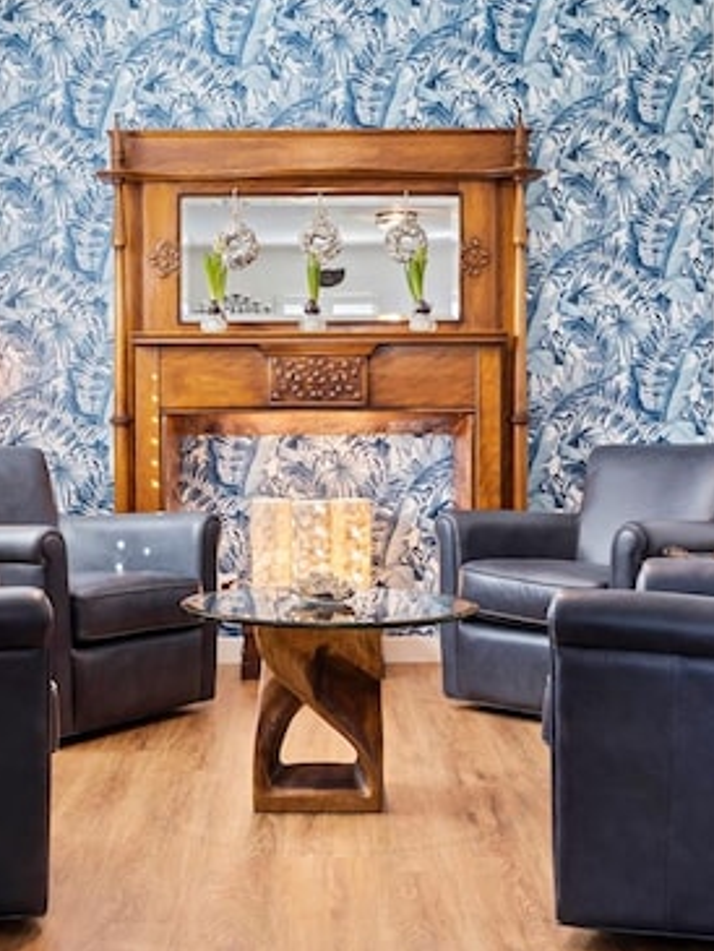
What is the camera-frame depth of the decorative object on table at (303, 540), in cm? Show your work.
Edges: (249, 546), (373, 546)
Physical size parallel to the image plane ≈ 34.0 cm
Size in pixels = 373 − 249 = 124 px
Focal length ≈ 1480 px
Distance from the camera = focal length × physical size / size in pixels = 1480 × 34.0 / 124 = 405.8 cm
